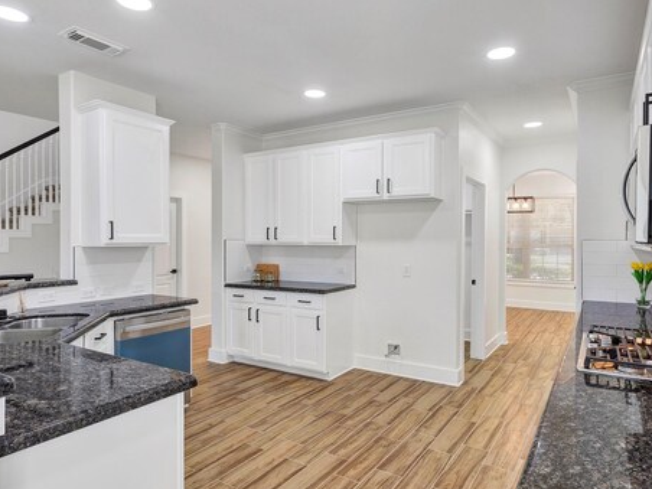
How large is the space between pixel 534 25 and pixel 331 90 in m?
1.67

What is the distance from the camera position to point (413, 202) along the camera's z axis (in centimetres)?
433

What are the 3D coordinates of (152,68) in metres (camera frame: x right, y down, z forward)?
(-1.27, -1.29, 3.28)

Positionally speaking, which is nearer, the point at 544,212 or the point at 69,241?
the point at 69,241

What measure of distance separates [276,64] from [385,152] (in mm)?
1417

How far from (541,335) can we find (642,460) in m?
5.76

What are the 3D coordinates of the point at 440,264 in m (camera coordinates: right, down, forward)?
(1.08, 0.19, 4.22)

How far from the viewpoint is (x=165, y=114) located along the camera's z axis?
14.9 feet

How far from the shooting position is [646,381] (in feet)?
4.88

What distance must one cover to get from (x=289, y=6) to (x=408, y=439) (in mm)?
2816

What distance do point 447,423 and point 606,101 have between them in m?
2.69

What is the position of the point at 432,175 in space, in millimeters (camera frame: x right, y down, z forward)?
(938, -613, 3953)

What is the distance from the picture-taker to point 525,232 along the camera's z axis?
868cm

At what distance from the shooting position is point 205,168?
23.3ft

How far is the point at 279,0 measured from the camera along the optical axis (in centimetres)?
232

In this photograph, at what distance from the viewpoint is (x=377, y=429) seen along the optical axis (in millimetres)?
3284

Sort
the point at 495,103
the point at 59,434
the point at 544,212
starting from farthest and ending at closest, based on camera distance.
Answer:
the point at 544,212
the point at 495,103
the point at 59,434

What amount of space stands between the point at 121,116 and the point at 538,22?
286cm

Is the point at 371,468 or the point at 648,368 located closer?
the point at 648,368

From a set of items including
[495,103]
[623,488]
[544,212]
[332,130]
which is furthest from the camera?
[544,212]

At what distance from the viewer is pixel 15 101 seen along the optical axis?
4.08 metres

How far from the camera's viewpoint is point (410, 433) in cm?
320

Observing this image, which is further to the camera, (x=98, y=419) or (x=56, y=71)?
(x=56, y=71)
